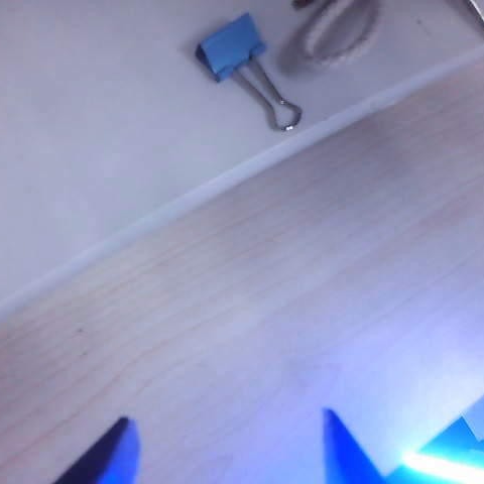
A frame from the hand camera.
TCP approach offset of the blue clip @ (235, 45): 0.137 m
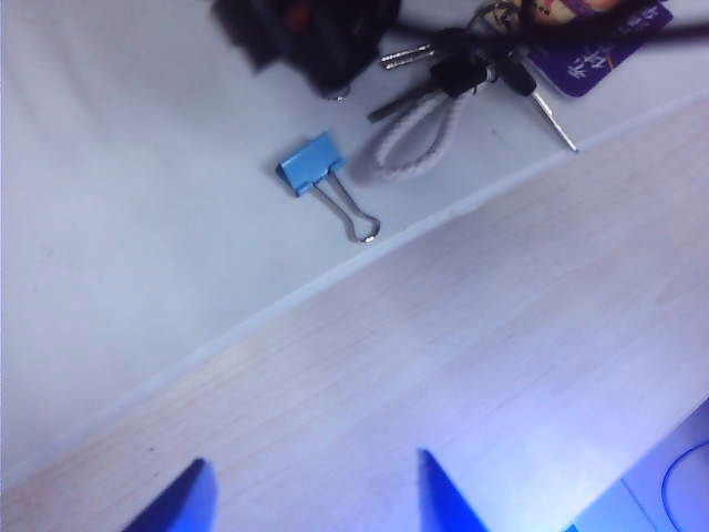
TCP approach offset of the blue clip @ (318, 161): 0.140 m
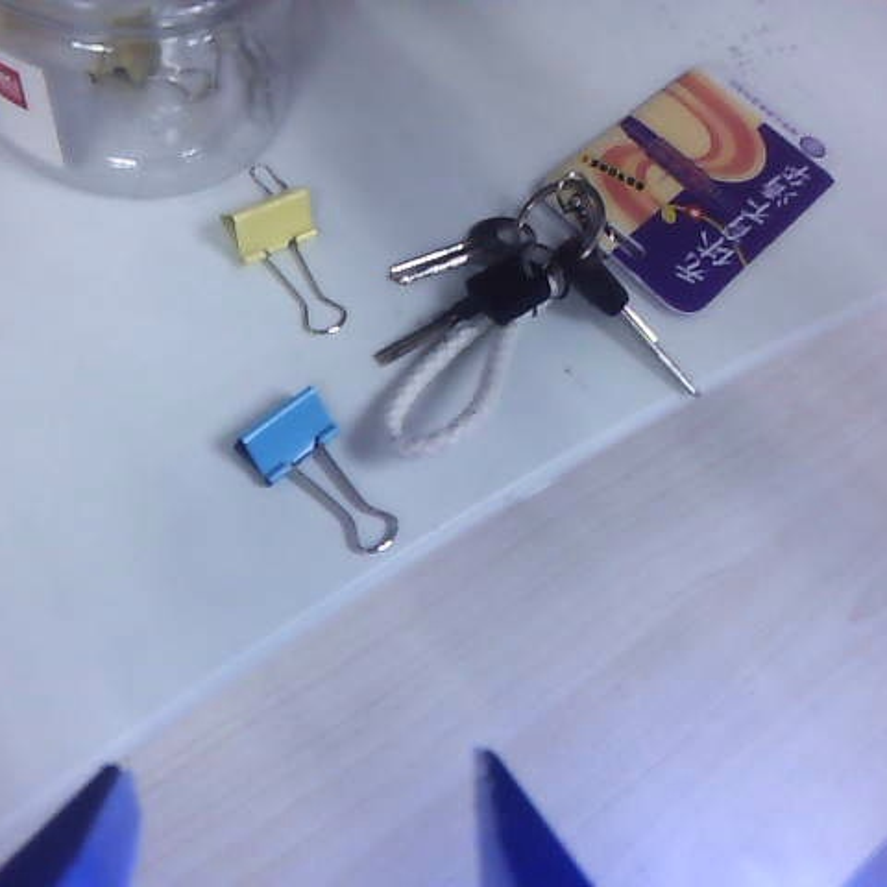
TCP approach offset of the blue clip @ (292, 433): 0.136 m
